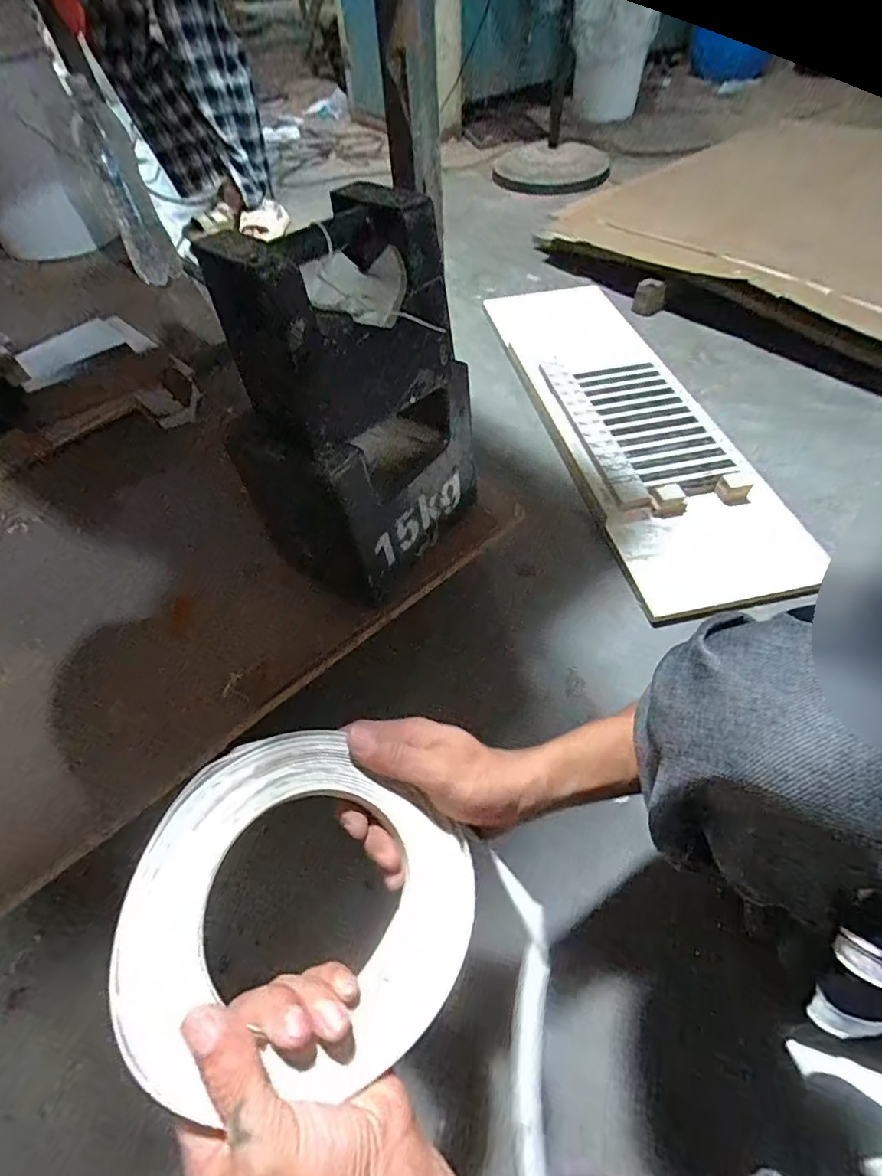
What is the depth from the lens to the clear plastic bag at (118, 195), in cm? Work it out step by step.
Edge pixels: (68, 77), (166, 286)
Real size across the line of sight ≈ 44.4 cm
Apparent size = sqrt((166 - 68)^2 + (286 - 77)^2) = 231 px
Focal length ≈ 500 px
Depth = focal length * real size / apparent size = 500 * 44.4 / 231 = 96.1 cm
